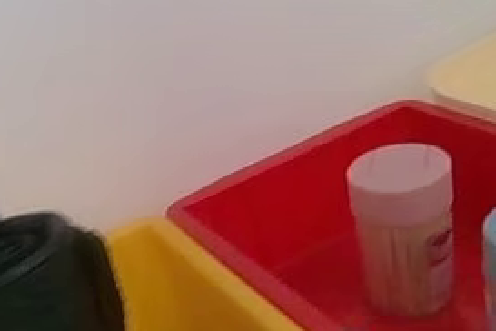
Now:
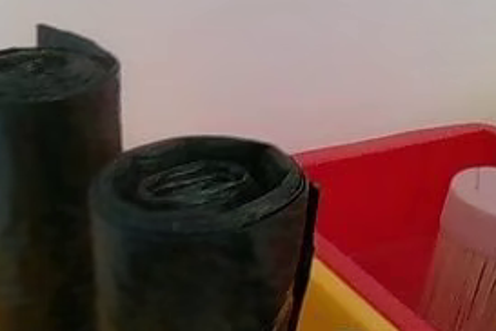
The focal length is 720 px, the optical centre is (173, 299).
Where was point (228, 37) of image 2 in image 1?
[152, 91]
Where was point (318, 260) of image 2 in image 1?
[229, 271]
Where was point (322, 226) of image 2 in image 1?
[268, 234]
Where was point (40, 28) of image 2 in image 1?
out of view
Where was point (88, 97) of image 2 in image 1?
out of view
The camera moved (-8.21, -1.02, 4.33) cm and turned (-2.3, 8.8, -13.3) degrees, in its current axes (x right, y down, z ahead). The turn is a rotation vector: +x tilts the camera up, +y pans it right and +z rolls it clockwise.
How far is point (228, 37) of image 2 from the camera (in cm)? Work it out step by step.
Same point in image 1: (152, 91)
Lens distortion: small
Without the rotation = (152, 91) rotated by (2.3, -8.8, 13.3) degrees = (93, 45)
Disparity in x = 93 - 228 = -135 px
Pixels from centre = 93 - 173 = -80 px
Depth = (focal length * move right - pixels from centre * move ahead) / disparity = (720 * (-8.21) - (-80) * 4.33) / (-135) = (-5911.2 - (-346.4)) / (-135) = -5564.8 / (-135) = 41.2 cm
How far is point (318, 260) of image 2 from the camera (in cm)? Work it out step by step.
Same point in image 1: (229, 271)
Lens distortion: small
Without the rotation = (229, 271) rotated by (2.3, -8.8, 13.3) degrees = (127, 243)
Disparity in x = 127 - 318 = -191 px
Pixels from centre = 127 - 173 = -46 px
Depth = (focal length * move right - pixels from centre * move ahead) / disparity = (720 * (-8.21) - (-46) * 4.33) / (-191) = (-5911.2 - (-199.18)) / (-191) = -5712.02 / (-191) = 29.9 cm
